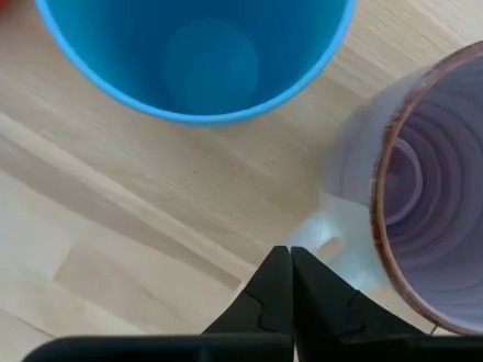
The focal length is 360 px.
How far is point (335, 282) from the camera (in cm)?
8.1
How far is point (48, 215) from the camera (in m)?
0.326
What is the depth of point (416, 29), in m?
0.198
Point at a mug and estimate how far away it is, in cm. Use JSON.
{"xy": [467, 212], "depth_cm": 16.6}
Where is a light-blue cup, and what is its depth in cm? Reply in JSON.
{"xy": [203, 61], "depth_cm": 18.8}
